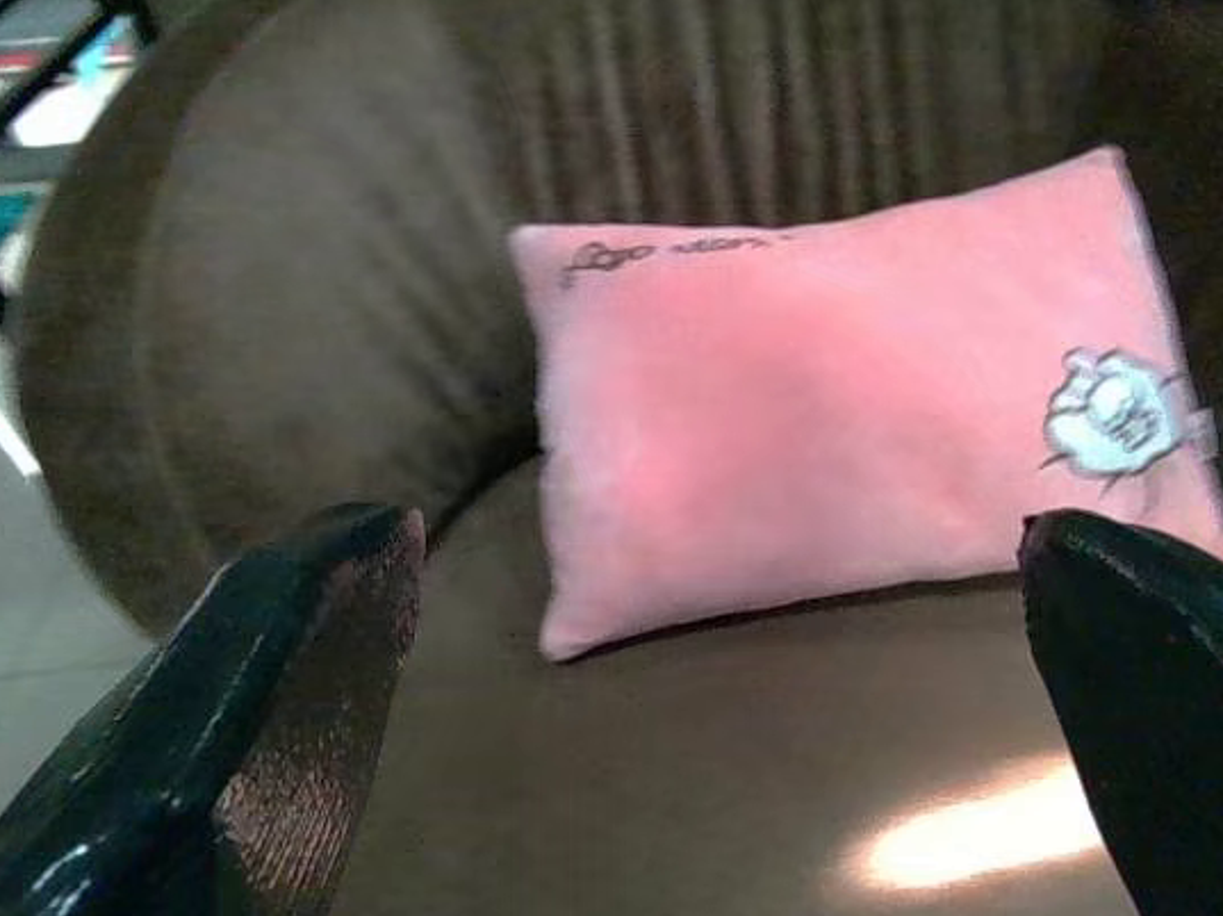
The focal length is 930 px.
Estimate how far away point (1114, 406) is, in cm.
50.5
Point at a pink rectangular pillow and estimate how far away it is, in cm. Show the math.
Pixel: (825, 404)
Edge pixels: (543, 444), (1183, 350)
Span in the image = sqrt((1183 - 543)**2 + (444 - 350)**2) = 647 px
Real span ~ 36.7 cm
Distance = focal length * real span / span in the image = 930 * 36.7 / 647 = 52.8 cm
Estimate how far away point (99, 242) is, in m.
0.461
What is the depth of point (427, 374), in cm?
58.6
